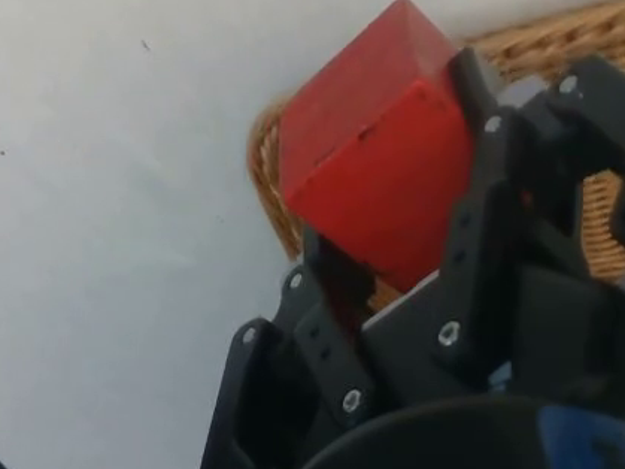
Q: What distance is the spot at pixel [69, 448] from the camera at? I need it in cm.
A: 65.8 cm.
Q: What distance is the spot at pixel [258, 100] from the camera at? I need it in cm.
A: 47.3 cm.
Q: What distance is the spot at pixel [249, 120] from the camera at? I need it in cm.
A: 48.0 cm.
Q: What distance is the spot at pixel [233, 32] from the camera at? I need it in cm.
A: 45.3 cm.
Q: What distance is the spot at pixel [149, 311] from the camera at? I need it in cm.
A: 56.9 cm.
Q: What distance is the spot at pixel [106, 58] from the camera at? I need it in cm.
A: 47.2 cm.
